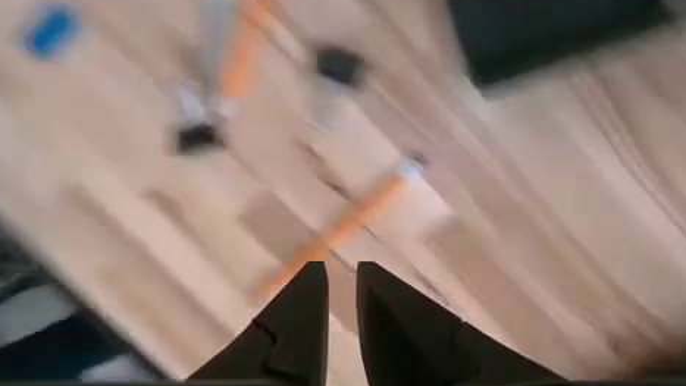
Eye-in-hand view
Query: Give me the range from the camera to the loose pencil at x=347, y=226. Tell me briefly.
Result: It's about 36.1 cm away.
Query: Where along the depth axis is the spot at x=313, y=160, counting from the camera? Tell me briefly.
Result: The spot at x=313, y=160 sits about 34.4 cm away.
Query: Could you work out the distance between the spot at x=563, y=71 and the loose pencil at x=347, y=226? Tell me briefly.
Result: Approximately 17.4 cm.
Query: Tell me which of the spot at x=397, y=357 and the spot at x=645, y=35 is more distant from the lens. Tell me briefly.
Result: That would be the spot at x=645, y=35.
